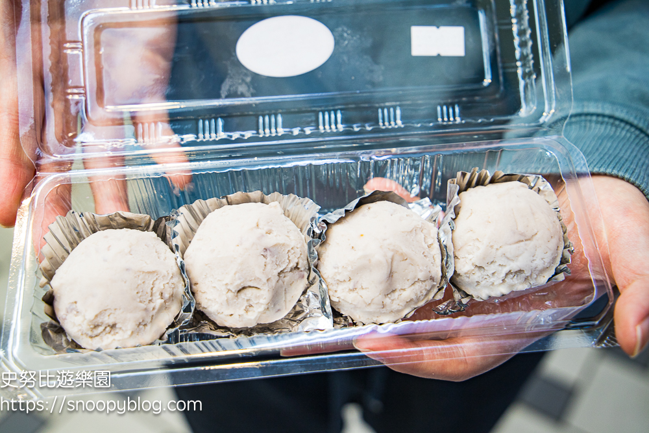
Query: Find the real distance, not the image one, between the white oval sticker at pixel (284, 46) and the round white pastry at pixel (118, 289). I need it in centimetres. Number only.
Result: 12.8
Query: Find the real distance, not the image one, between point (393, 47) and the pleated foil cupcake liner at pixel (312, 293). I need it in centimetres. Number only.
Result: 12.2
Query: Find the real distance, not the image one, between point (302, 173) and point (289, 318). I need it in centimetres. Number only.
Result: 6.8
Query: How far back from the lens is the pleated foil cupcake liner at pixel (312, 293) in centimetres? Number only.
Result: 17.6
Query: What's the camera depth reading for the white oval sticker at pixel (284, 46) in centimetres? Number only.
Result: 21.1
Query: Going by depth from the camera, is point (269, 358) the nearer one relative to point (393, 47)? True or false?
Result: True.
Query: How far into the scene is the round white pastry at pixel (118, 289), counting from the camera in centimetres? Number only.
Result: 15.7
